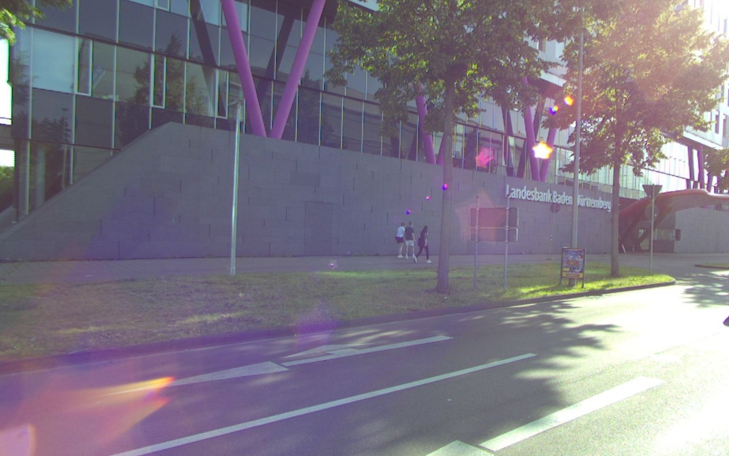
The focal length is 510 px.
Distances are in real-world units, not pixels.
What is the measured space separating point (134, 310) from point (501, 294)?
321 inches

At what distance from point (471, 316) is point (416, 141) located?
20.9 m

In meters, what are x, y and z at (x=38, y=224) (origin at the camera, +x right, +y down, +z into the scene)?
(-10.43, -0.10, 16.41)

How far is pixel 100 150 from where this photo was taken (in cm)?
2142

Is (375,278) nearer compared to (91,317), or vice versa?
(91,317)

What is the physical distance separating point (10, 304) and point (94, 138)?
12310 millimetres

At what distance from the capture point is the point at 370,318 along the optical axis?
893cm

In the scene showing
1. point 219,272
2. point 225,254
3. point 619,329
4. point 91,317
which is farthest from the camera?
point 225,254

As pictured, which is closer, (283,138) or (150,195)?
(150,195)

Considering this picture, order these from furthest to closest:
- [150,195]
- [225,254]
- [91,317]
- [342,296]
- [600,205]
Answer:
[600,205]
[225,254]
[150,195]
[342,296]
[91,317]

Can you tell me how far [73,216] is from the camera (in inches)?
670

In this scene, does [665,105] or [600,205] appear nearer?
[665,105]

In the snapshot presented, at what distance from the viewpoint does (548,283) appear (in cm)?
1547

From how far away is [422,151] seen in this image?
3008 centimetres

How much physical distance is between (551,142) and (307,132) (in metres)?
19.6

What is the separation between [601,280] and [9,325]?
53.0 feet

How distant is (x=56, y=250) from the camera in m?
16.7

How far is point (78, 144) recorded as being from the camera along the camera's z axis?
1935cm

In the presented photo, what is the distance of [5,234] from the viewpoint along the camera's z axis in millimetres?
16653

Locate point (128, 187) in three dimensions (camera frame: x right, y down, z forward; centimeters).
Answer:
(-834, -138, 1814)

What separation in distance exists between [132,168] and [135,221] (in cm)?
182

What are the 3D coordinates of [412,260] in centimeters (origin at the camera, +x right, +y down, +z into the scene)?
(218, 140, 2300)

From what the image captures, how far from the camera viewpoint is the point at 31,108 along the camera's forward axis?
18.3 m
